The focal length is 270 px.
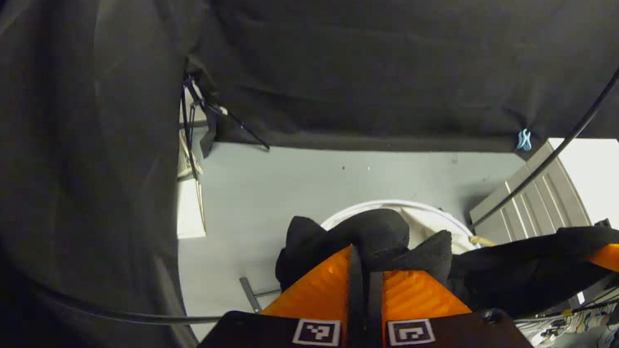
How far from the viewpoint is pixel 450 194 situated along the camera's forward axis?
1036 mm

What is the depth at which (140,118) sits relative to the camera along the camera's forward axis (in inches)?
25.46

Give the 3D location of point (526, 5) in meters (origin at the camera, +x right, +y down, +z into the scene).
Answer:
(0.642, -0.570, 0.434)

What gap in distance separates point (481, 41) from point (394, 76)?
0.338 metres

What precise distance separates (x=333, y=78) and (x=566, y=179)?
81.8 cm

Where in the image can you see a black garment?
(374, 240)

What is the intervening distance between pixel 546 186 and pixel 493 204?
278 mm

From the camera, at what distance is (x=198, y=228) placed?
2.910 feet

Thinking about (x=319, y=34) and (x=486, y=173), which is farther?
(x=486, y=173)

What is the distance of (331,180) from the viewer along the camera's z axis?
1071mm

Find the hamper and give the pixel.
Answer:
(416, 209)

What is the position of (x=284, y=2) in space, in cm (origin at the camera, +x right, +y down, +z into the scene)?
(-10.0, -53.3, 59.3)

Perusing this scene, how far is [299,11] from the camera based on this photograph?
0.620 meters

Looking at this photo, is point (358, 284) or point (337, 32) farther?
point (337, 32)

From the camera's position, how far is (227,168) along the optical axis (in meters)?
1.078

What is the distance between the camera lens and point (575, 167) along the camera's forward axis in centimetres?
43.8

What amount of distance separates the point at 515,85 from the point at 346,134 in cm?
75.5

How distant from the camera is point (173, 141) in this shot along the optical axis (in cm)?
84.7

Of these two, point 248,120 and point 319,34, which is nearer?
point 319,34
